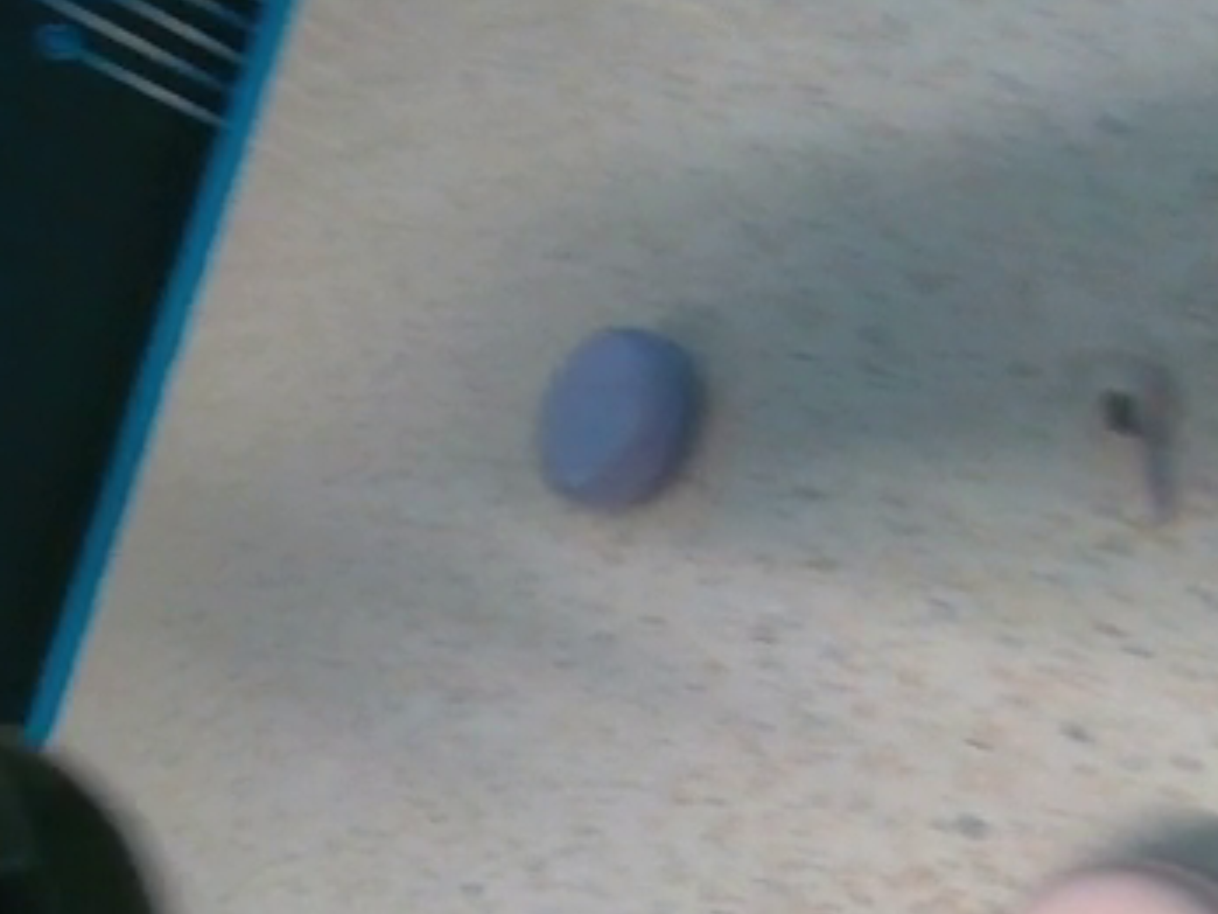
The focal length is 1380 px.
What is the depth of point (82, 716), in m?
0.67
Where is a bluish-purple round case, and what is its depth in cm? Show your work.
Position in the image: (617, 421)
Edge pixels: (590, 509), (650, 330)
Size in pixels = √((650 - 590)² + (509 - 330)²) = 189 px
Physical size ≈ 4.8 cm
Distance from the camera = focal length × physical size / size in pixels = 1380 × 4.8 / 189 = 35.0 cm
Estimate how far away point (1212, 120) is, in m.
0.26
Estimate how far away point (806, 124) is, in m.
0.35
